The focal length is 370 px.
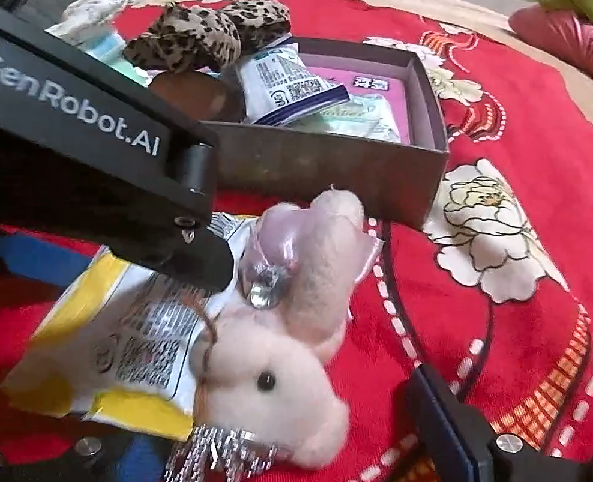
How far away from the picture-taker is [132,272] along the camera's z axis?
12.7cm

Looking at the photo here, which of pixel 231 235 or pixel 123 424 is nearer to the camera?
pixel 123 424

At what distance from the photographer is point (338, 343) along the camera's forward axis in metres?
0.11

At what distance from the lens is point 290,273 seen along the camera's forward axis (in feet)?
0.38

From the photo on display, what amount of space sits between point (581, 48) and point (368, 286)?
3.211 ft

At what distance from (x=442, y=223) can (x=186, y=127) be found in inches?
5.42

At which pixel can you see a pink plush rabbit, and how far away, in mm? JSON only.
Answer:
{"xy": [287, 347], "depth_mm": 97}

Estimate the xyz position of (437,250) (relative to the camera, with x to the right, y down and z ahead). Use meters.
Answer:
(0.062, 0.004, 0.155)

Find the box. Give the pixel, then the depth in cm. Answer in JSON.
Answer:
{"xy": [329, 161], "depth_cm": 15.6}

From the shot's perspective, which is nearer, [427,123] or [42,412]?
[42,412]

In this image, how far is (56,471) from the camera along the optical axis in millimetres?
58

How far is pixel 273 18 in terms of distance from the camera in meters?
0.18

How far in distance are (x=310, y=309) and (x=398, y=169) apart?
0.08m

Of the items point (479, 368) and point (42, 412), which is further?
point (479, 368)

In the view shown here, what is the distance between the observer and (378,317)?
0.13m

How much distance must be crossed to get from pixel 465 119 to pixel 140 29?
0.45 metres

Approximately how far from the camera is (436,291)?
5.37 inches

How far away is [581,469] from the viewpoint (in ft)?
0.18

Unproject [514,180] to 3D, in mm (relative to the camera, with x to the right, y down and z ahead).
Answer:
(141, -42, 210)
